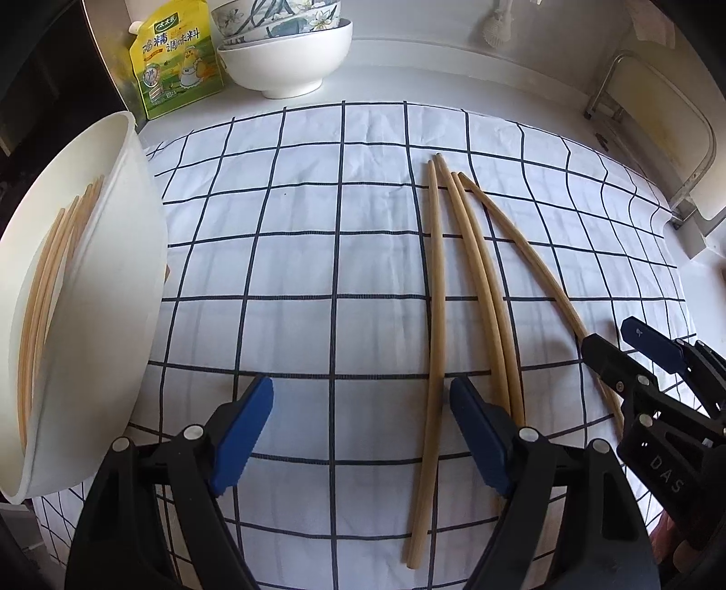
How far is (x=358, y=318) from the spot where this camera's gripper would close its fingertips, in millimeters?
28

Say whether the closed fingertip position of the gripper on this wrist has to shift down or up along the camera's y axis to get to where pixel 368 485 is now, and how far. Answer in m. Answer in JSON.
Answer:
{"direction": "down", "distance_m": 0.044}

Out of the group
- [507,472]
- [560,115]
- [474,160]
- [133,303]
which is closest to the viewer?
[507,472]

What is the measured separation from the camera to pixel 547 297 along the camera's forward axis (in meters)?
0.137

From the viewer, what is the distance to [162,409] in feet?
0.365

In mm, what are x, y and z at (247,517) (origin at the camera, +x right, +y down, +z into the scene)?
(-54, 100, 94)

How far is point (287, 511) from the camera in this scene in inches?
3.80

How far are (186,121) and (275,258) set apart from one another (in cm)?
25.2

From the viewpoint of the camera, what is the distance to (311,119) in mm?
174

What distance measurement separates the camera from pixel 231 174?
0.167 m

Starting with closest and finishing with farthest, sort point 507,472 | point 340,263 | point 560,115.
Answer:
point 507,472, point 340,263, point 560,115

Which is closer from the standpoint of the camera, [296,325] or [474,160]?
[296,325]

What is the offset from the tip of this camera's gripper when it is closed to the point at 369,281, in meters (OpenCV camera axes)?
(0.004, -0.046, 0.008)

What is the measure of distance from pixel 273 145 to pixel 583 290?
0.238 m

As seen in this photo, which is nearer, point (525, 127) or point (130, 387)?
point (130, 387)

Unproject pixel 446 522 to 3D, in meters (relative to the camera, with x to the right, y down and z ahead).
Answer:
(0.039, 0.101, 0.095)

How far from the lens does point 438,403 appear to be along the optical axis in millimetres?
115

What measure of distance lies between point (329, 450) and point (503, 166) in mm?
217

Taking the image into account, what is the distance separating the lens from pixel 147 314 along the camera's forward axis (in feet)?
0.353

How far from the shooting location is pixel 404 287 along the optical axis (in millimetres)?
137

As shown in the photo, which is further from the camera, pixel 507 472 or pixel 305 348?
pixel 305 348

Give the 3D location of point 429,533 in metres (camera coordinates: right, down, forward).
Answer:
(0.031, 0.106, 0.093)

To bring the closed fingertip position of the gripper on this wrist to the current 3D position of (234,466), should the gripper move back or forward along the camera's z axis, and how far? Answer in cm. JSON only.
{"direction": "back", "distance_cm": 6.1}

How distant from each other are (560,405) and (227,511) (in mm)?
178

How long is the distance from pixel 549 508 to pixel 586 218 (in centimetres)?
20.7

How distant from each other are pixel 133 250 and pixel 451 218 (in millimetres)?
170

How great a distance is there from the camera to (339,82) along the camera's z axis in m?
0.232
